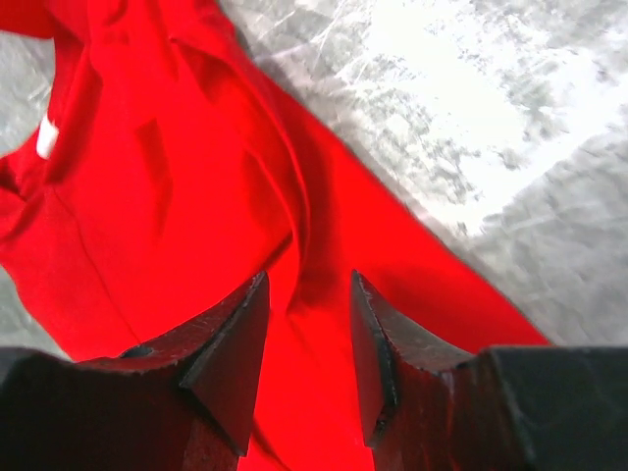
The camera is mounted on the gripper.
How far forward, along the gripper's axis, is the red cloth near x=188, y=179 from the tips of the jaws?
Approx. 7.5 cm

To center the gripper on the red cloth, go left or right?
Left

